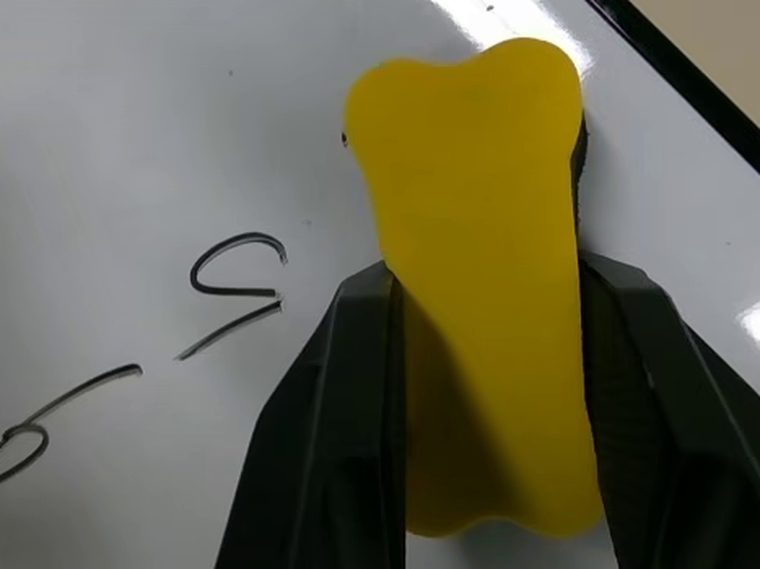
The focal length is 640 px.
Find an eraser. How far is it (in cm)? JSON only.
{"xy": [477, 319], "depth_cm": 8.8}
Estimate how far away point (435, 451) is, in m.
0.088
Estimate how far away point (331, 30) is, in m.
0.122
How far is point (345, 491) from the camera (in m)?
0.063
